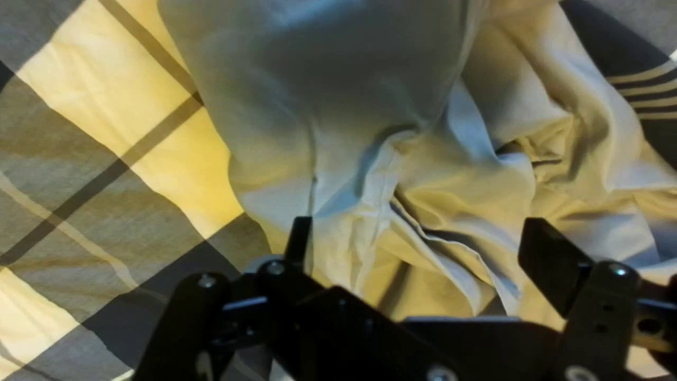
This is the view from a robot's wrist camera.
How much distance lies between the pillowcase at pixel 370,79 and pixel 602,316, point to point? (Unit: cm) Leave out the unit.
13.2
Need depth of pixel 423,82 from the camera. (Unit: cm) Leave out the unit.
17.6
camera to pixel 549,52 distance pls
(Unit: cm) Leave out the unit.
20.0
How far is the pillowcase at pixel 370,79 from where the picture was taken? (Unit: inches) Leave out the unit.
7.2
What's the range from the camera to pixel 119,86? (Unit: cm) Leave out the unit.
23.9
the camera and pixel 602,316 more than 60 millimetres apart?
yes
